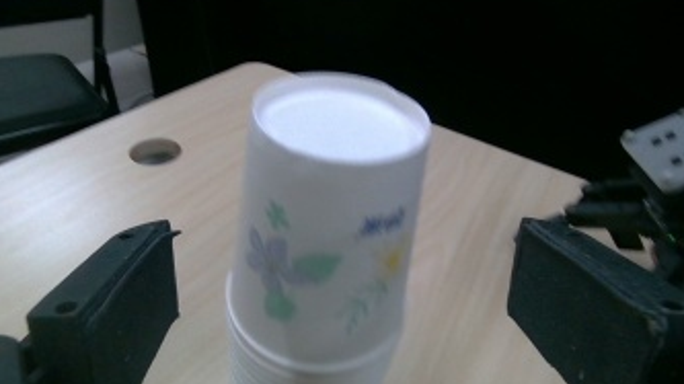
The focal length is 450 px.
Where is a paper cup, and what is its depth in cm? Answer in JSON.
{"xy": [339, 130], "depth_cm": 13.7}
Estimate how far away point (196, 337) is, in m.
0.280
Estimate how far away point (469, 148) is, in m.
0.485
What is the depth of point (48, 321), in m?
0.062
